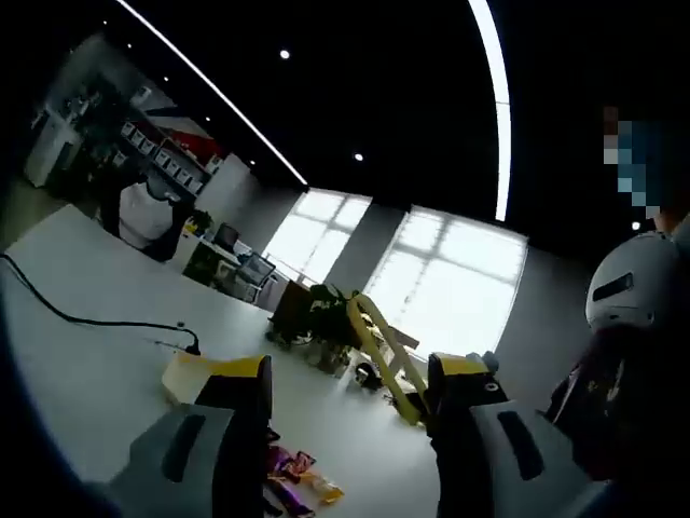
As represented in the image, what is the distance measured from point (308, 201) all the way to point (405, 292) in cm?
257.6

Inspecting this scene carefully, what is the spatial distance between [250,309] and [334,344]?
53.1cm

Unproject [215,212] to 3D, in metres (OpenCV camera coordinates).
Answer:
(-2.864, -0.932, 4.086)

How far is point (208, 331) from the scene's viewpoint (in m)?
0.55

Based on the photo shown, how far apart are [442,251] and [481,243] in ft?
1.65

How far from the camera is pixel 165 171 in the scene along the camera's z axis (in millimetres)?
2970

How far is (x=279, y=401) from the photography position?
0.44 metres

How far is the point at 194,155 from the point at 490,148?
15.951 ft

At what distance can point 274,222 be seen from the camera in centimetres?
430.1

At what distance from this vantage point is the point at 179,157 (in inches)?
125.21

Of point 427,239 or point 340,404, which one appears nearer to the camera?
point 340,404

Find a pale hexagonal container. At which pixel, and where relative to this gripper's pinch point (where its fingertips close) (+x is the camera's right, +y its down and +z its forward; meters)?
(185,375), offset (-0.308, 0.172, 0.173)

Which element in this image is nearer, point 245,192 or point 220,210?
point 220,210

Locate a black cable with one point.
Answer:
[86,319]

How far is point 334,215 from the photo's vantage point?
366.9 centimetres

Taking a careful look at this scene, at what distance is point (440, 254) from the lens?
2.59 m

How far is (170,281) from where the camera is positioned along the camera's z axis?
0.66 m

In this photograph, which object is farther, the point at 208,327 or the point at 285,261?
the point at 285,261

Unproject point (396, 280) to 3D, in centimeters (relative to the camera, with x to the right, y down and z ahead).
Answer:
(54.1, 28.5, 270.6)

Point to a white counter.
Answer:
(97, 378)
